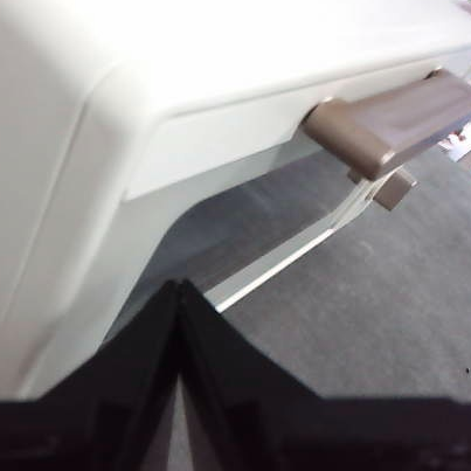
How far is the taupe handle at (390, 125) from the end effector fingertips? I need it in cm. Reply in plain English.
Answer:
Straight-line range from the fingertips to the taupe handle at (390, 125): 9.5 centimetres.
